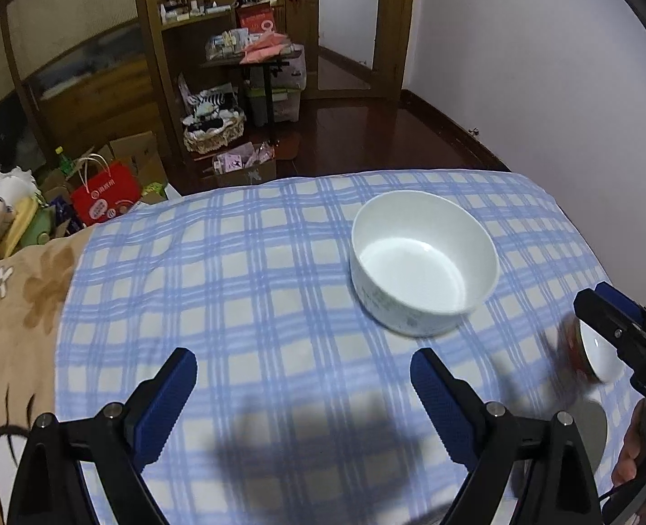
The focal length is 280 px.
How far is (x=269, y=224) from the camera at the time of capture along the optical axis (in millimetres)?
325

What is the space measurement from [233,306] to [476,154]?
5.303ft

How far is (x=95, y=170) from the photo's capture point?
71.5cm

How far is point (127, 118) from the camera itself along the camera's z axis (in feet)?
2.976

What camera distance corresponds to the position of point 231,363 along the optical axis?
9.19 inches

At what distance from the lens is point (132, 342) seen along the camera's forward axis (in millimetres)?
234

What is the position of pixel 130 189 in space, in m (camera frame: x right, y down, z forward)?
(-0.648, -0.259, 0.762)

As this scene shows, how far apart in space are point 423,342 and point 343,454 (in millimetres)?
127

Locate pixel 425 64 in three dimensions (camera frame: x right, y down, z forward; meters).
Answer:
(0.737, -1.382, 1.490)

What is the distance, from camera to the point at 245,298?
273 mm

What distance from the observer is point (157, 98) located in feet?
2.912

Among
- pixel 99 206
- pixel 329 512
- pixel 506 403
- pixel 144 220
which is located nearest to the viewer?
pixel 329 512

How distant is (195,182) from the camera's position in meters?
1.069

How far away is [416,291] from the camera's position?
0.284 metres

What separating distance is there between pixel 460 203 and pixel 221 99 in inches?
44.50

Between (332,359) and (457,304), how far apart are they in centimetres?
14.9

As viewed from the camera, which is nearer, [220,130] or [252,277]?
[252,277]

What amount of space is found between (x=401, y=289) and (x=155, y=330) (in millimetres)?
262

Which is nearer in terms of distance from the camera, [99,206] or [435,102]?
[99,206]

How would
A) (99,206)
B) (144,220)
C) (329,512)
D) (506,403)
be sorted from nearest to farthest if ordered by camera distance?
(329,512) < (506,403) < (144,220) < (99,206)

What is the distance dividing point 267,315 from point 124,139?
3.730 feet

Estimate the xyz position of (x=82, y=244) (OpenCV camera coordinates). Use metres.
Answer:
(-0.363, -0.032, 0.308)

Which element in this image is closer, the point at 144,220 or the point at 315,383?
the point at 315,383
